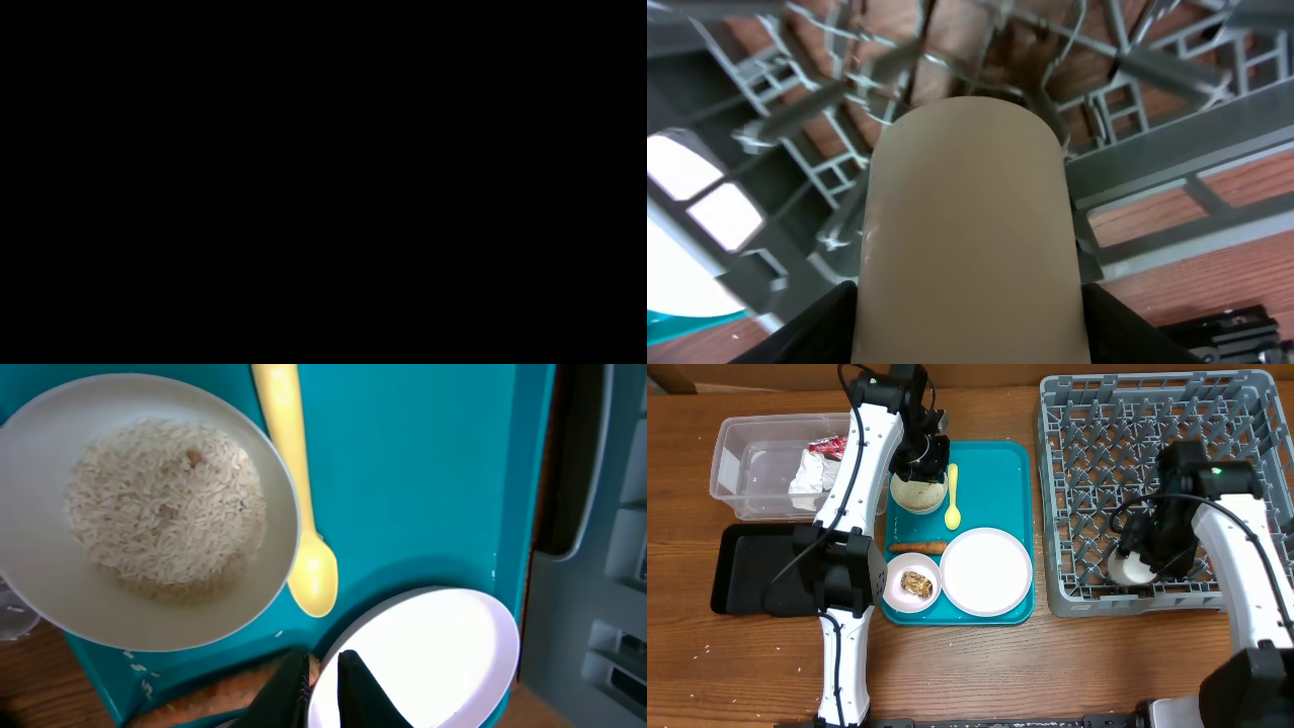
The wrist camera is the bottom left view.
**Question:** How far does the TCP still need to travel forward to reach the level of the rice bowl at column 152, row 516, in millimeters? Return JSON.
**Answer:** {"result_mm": 83}

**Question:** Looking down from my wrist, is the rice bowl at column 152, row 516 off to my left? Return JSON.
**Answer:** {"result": true}

